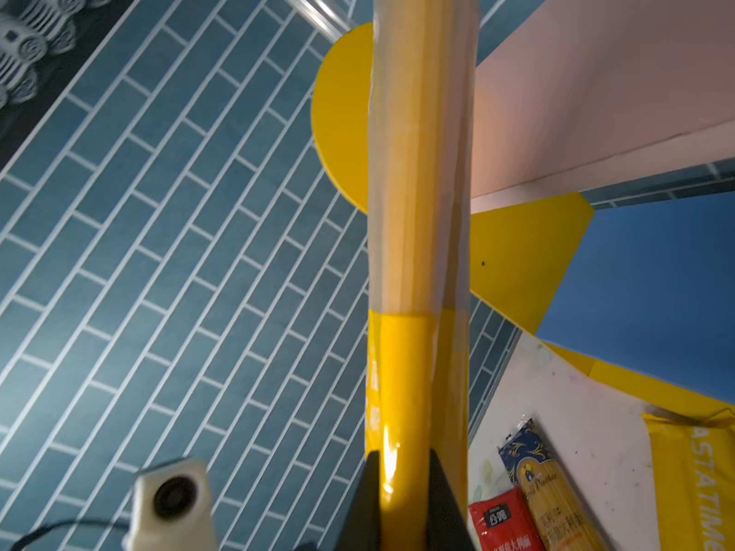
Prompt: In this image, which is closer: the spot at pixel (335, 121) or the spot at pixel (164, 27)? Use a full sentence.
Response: In this photo, of the spot at pixel (335, 121) and the spot at pixel (164, 27), the one closer to the camera is the spot at pixel (335, 121).

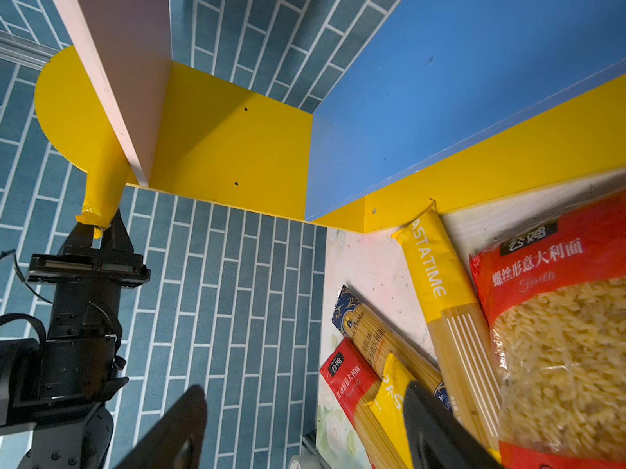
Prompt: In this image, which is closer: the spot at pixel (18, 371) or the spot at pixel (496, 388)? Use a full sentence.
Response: In this photo, of the spot at pixel (18, 371) and the spot at pixel (496, 388), the one closer to the camera is the spot at pixel (18, 371).

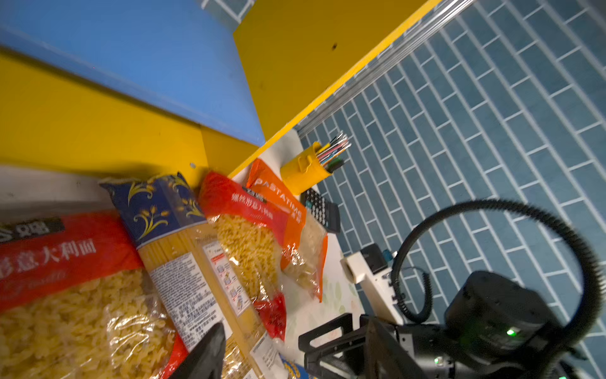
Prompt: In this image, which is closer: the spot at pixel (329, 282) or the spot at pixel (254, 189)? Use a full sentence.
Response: In this photo, of the spot at pixel (329, 282) and the spot at pixel (254, 189), the one closer to the camera is the spot at pixel (254, 189).

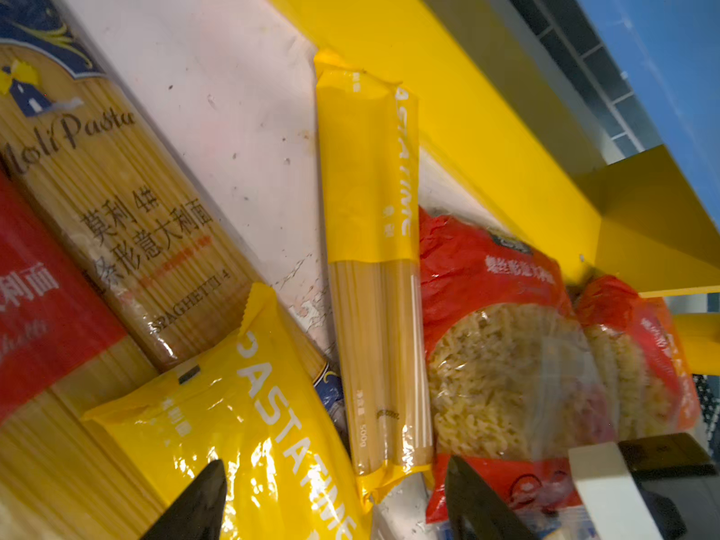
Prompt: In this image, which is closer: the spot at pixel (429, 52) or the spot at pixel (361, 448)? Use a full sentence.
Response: In this photo, of the spot at pixel (429, 52) and the spot at pixel (361, 448), the one closer to the camera is the spot at pixel (361, 448).

